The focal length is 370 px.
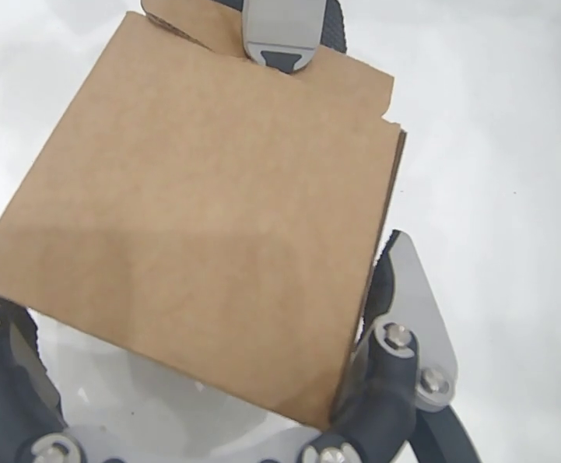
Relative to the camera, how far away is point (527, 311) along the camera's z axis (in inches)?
7.74

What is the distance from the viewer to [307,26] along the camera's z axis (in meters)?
0.100

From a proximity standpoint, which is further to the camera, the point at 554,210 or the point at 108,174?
the point at 554,210

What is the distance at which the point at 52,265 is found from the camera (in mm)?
77

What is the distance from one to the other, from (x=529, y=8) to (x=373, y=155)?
0.810 feet

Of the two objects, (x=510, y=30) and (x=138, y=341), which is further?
(x=510, y=30)

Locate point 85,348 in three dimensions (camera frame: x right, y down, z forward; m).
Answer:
(-0.077, 0.047, 0.137)

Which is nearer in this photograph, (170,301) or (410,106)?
(170,301)

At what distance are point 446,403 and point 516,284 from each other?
13.4 cm

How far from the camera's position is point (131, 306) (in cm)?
8.0

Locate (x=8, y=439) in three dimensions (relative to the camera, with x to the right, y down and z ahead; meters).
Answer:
(-0.046, 0.036, 0.056)

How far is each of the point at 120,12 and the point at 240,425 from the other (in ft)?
0.697

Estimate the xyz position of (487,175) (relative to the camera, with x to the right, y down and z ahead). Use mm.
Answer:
(106, -29, 215)

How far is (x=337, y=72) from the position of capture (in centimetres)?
11.4

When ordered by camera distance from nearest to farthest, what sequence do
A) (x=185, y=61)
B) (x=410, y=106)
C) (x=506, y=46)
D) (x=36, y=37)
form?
1. (x=185, y=61)
2. (x=36, y=37)
3. (x=410, y=106)
4. (x=506, y=46)

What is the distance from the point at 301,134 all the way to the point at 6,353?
0.088m

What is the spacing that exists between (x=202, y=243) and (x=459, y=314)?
0.143m

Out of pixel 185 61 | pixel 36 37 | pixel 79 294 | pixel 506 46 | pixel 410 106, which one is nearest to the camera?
pixel 79 294

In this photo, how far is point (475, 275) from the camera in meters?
0.195

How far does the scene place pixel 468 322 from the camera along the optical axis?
186 millimetres

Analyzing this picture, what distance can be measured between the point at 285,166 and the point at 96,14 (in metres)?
0.165

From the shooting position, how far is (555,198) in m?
0.222

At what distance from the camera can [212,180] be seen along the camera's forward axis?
0.092 m
